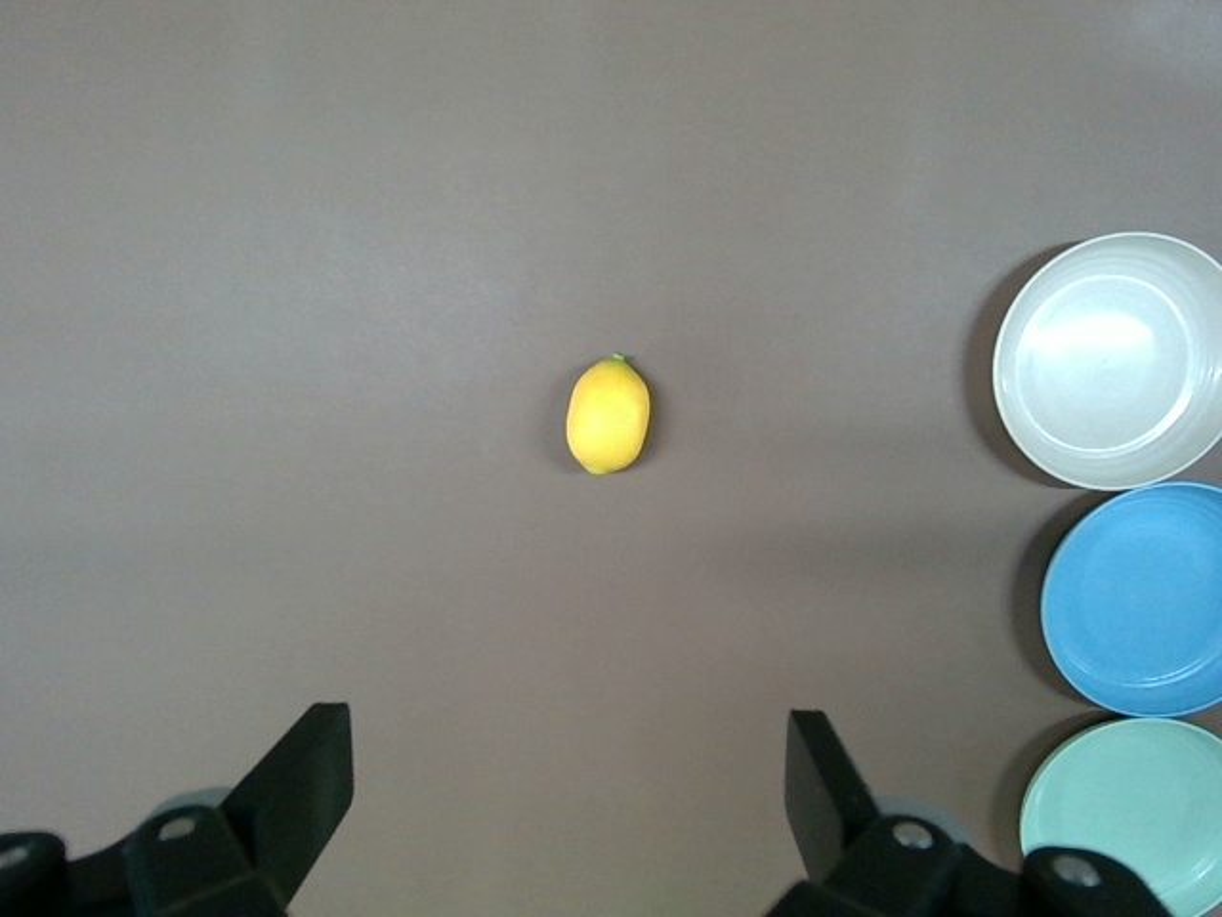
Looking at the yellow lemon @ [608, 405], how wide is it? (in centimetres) About 6.0 centimetres.
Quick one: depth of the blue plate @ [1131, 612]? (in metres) 0.615 metres or so.
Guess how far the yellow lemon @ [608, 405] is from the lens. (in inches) 21.6 inches or so.
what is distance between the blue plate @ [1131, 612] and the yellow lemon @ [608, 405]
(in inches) About 18.6 inches.
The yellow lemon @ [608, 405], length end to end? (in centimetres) My estimate is 8.8 centimetres.
